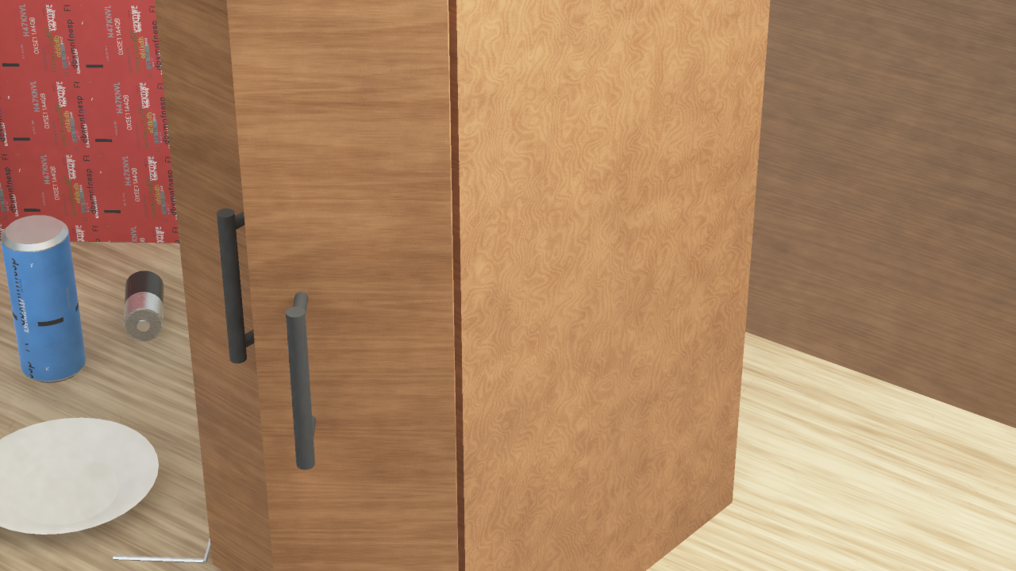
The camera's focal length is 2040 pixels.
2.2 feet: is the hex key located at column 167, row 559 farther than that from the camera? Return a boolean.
True
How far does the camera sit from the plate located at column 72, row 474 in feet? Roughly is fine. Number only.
5
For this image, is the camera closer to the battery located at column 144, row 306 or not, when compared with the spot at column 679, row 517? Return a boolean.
False
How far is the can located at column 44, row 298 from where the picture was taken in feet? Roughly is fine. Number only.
5
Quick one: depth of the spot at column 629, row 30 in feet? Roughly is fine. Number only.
4
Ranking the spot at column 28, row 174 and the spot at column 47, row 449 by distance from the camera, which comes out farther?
spot at column 28, row 174
